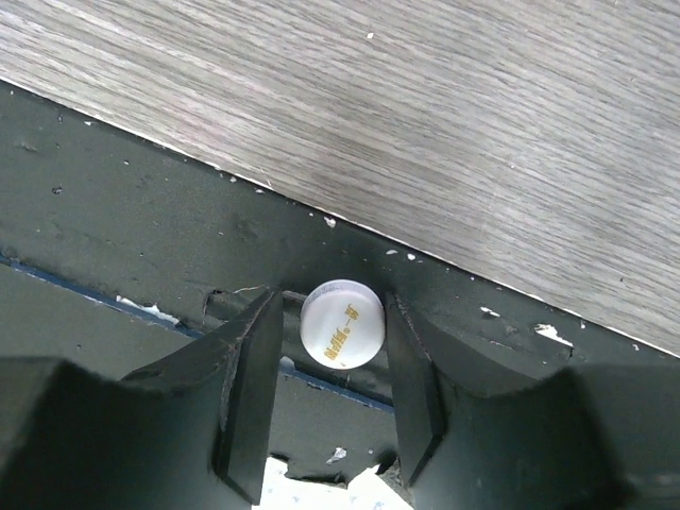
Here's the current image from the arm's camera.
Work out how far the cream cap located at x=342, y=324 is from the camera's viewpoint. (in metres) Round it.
0.13 metres
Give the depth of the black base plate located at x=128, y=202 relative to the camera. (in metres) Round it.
0.15 metres
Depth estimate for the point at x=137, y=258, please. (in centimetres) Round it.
15 centimetres
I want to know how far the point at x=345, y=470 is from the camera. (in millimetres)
166 millimetres
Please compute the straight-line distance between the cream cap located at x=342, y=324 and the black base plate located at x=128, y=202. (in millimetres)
87 millimetres
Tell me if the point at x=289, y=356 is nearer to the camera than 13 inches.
yes
